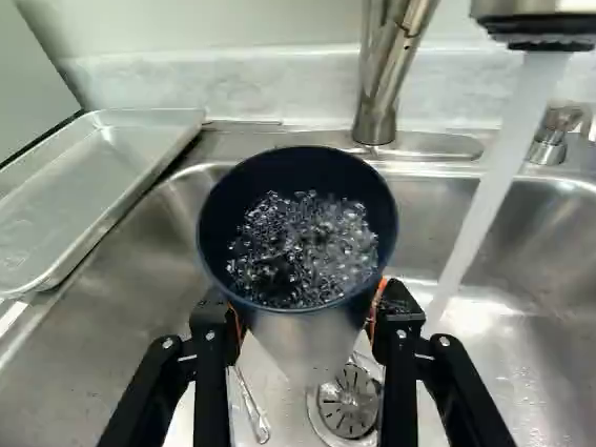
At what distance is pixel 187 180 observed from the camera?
343 mm

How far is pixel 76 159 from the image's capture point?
1.274 feet

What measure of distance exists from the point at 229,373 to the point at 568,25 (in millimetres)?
429

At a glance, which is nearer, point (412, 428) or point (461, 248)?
point (412, 428)

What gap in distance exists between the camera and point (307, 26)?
340 millimetres

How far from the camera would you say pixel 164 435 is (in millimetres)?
104

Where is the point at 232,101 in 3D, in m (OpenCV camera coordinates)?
(-0.104, -0.194, 0.405)

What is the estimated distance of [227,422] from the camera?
9.0 cm

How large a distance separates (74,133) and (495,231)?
0.648m

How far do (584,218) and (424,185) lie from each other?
0.563ft

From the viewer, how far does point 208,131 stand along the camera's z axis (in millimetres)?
401

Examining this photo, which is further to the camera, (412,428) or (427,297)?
(427,297)

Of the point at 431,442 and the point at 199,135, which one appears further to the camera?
the point at 199,135

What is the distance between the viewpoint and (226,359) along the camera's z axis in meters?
0.122

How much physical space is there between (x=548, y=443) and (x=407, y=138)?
1.257 ft

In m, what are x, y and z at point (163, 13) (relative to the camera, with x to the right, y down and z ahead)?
(-0.193, -0.301, 0.361)

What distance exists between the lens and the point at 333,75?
1.156 feet
